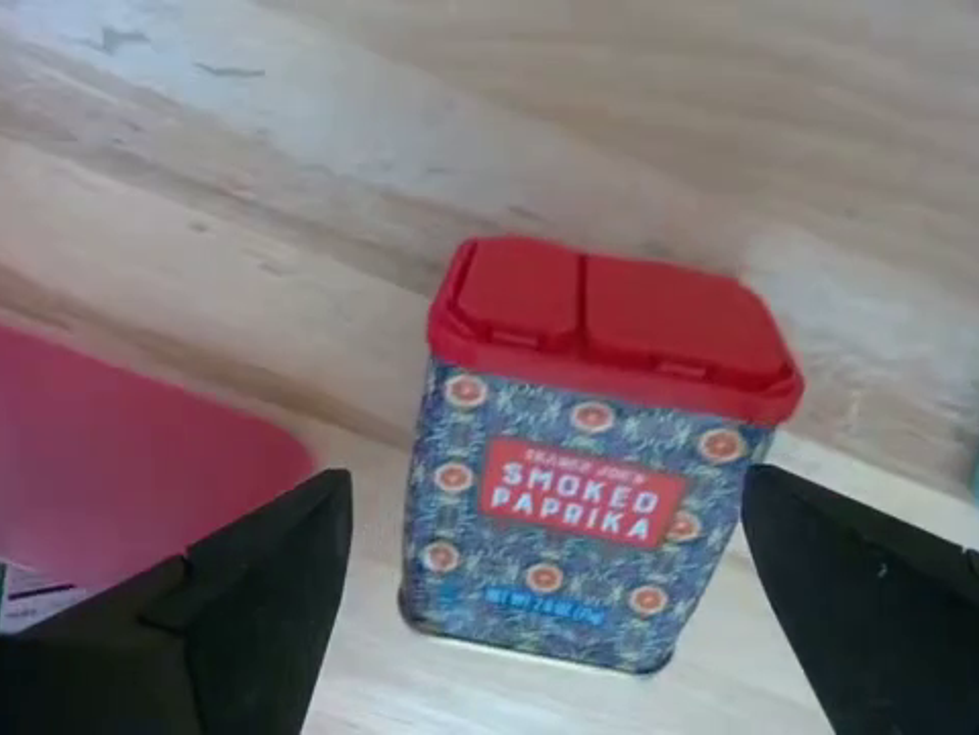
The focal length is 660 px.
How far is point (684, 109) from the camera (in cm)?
13.0
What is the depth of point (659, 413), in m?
0.115
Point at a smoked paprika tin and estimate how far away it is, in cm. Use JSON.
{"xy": [614, 384], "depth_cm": 11.3}
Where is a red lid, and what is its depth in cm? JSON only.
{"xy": [647, 333], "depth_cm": 11.7}
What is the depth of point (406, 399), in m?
0.175
